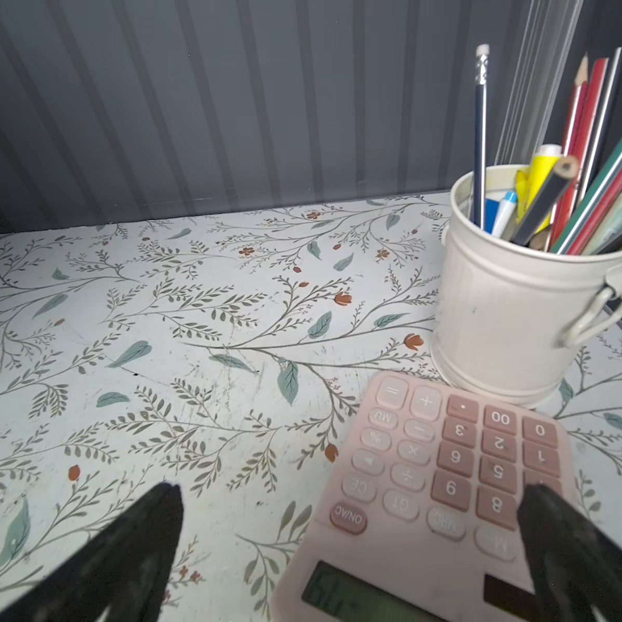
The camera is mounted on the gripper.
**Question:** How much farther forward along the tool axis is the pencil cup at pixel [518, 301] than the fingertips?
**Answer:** 0.091 m forward.

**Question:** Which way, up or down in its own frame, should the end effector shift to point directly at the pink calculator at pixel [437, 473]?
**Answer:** It's down.

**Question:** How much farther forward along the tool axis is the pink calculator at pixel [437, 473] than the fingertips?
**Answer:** 0.062 m forward.

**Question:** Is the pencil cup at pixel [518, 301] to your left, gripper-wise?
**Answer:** no

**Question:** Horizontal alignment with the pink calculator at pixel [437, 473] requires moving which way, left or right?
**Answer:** Right, that's it.

